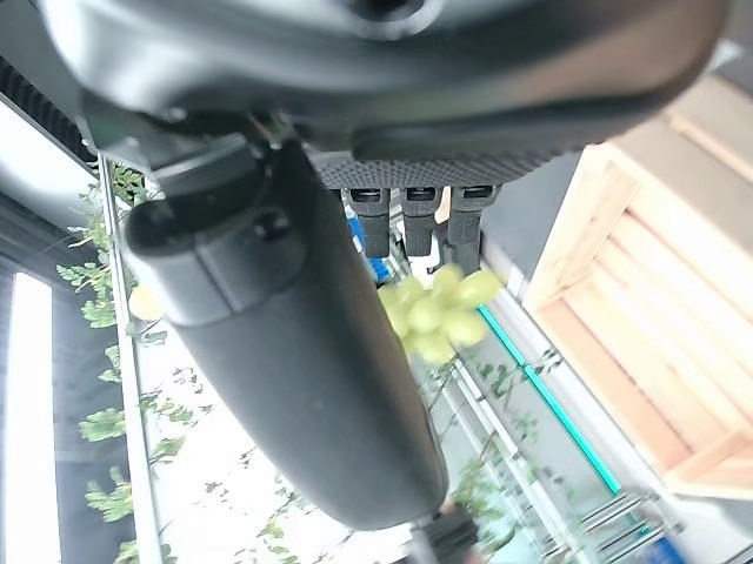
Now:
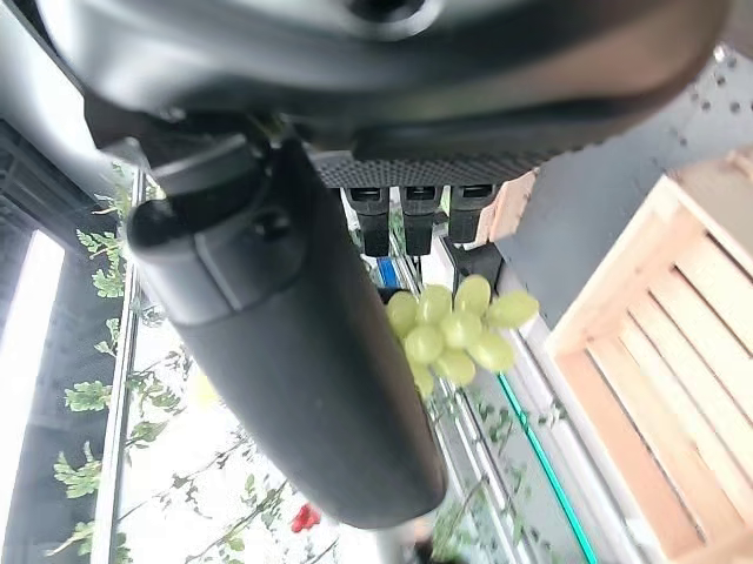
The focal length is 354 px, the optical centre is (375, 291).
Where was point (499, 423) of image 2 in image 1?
[498, 380]
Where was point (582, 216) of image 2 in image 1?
[541, 172]
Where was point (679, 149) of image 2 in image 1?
hidden
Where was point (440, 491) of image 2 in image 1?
on the gripper
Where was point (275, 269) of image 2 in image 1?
on the gripper
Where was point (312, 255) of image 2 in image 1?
on the gripper
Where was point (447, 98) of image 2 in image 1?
on the gripper
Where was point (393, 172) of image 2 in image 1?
on the gripper
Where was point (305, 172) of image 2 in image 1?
on the gripper
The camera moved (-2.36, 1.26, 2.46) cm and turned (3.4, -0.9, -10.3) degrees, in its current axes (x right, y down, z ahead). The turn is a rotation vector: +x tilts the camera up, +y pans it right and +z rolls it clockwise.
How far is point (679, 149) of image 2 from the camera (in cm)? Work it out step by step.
Same point in image 1: hidden, so can't triangulate
Estimated depth ≈ 43.6 cm
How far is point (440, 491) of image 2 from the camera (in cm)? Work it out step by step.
Same point in image 1: it moves with the camera, so can't triangulate
Estimated depth ≈ 9.0 cm
